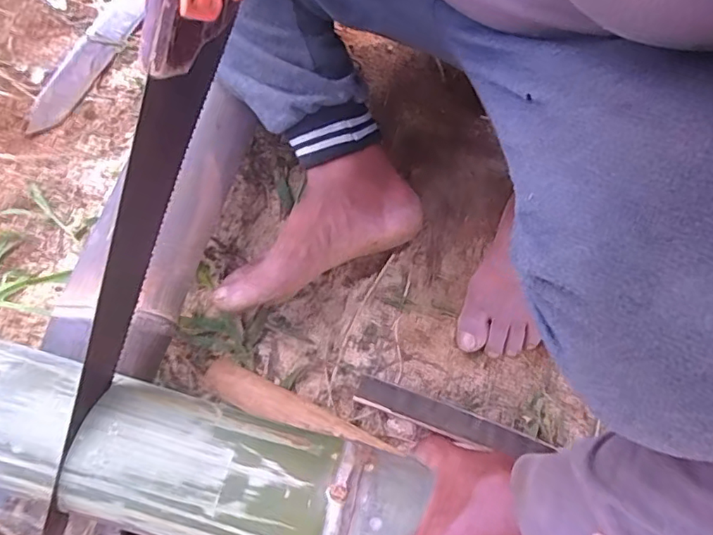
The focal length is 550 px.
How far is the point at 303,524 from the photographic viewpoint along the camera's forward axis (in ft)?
1.186

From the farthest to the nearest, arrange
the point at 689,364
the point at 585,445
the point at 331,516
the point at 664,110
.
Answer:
1. the point at 331,516
2. the point at 585,445
3. the point at 664,110
4. the point at 689,364

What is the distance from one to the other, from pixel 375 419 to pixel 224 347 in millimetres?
171

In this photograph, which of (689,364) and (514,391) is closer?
(689,364)

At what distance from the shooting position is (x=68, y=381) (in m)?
0.392

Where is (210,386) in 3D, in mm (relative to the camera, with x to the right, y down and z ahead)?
(-144, 115, 581)

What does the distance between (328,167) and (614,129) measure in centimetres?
32.9

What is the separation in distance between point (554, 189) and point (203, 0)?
233 mm

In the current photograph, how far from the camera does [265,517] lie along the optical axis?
36.2 cm

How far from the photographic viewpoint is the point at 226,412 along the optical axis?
402 millimetres

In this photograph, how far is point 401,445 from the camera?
1.875 ft

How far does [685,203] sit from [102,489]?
14.25 inches

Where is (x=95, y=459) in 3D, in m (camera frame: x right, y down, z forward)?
(-0.160, 0.115, 0.367)

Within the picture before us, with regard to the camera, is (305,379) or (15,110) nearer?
(305,379)

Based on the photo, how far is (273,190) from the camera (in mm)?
617

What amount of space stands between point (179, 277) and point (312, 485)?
23.4cm

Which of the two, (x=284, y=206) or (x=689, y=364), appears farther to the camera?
(x=284, y=206)

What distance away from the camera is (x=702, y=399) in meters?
0.185

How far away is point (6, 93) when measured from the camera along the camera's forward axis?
677 millimetres

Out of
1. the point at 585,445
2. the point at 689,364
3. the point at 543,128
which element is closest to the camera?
the point at 689,364

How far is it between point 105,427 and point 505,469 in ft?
0.821

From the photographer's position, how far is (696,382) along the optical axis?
18.2 centimetres

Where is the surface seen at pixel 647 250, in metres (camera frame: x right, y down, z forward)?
(0.100, -0.006, 0.184)
